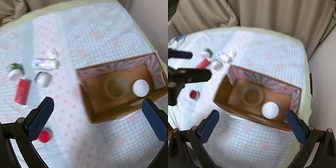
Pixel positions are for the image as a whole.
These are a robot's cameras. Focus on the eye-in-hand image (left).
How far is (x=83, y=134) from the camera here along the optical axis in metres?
0.368

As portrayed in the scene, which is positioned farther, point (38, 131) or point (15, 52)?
point (15, 52)

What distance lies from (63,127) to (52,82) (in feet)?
0.603

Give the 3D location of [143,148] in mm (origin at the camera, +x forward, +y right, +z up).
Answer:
(326, 235, -285)

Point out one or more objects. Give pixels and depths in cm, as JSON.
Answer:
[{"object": "white jar", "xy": [43, 79], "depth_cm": 39.9}, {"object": "white round lid", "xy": [141, 88], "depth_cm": 35.0}, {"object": "red cap", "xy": [45, 136], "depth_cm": 34.3}, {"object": "red box", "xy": [22, 91], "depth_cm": 37.8}, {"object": "tape roll", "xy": [116, 87], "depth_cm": 39.3}, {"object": "labelled white bottle", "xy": [45, 64], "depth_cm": 40.9}]

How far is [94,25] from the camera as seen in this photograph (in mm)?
460

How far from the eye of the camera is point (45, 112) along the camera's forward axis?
0.098 metres

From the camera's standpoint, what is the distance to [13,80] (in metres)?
0.411

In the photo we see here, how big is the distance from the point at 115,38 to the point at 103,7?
0.243 metres

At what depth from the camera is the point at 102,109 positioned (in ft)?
1.242

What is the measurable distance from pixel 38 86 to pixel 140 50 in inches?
19.33

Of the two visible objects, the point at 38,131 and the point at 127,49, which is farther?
the point at 127,49

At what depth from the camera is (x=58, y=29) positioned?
18.27 inches

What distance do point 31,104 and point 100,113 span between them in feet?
0.927

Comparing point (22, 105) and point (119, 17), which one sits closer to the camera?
point (22, 105)

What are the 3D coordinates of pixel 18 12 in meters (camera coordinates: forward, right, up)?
(0.455, -0.449, 0.428)

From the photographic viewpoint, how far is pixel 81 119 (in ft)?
1.256

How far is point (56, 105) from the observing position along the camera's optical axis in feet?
1.299
